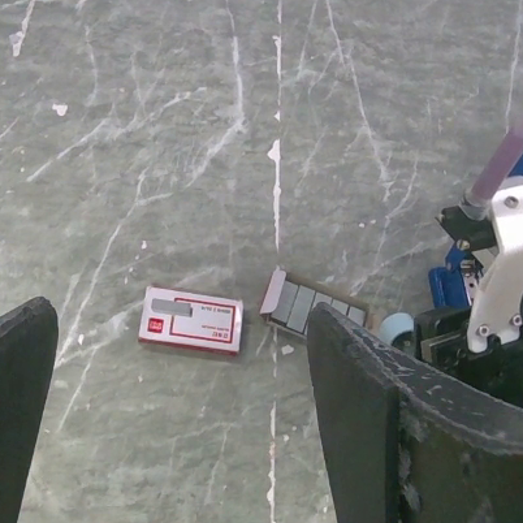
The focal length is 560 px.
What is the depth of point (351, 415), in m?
0.105
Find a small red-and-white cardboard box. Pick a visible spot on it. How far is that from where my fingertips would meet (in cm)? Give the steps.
Where the fingertips would meet: at (179, 312), depth ≈ 14.9 cm
Small red-and-white cardboard box: at (190, 320), depth ≈ 38.6 cm
Forward = object depth - fingertip depth = 38.6 - 14.9 = 23.7 cm
Right of the fingertips ≈ -0.2 cm
Down from the fingertips ≈ 3.3 cm
Distance = sqrt(forward^2 + right^2 + down^2) = sqrt(23.7^2 + (-0.2)^2 + 3.3^2) = 23.9 cm
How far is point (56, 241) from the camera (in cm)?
41.2
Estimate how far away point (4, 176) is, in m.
0.427
